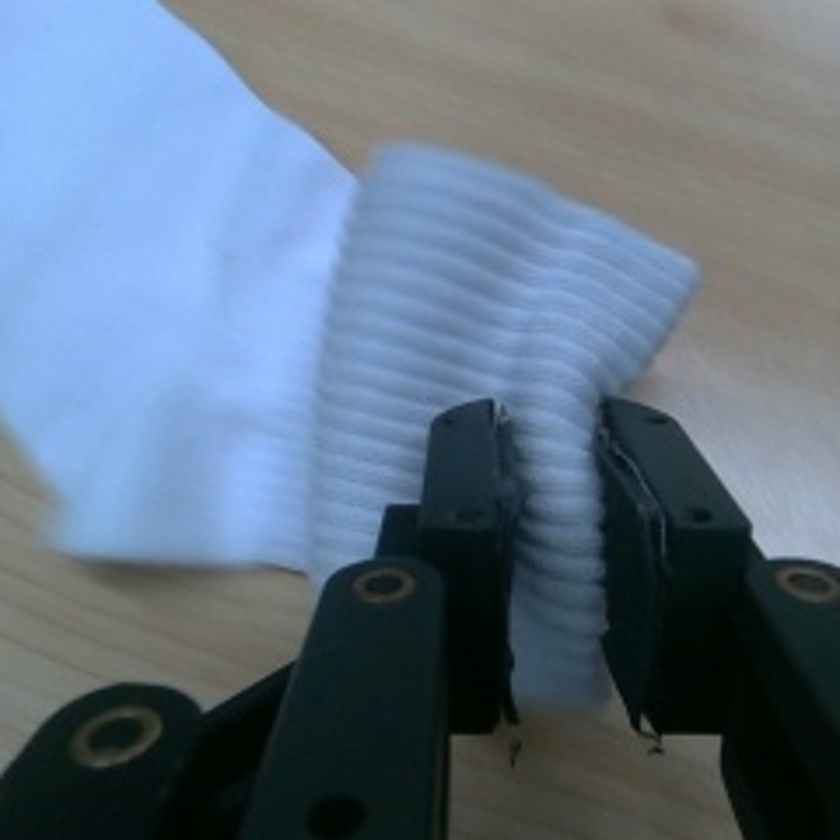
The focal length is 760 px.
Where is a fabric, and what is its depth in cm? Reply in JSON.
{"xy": [218, 365], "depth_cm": 15.1}
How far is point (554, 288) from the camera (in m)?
0.110
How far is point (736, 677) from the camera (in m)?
0.071
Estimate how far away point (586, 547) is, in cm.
9.1
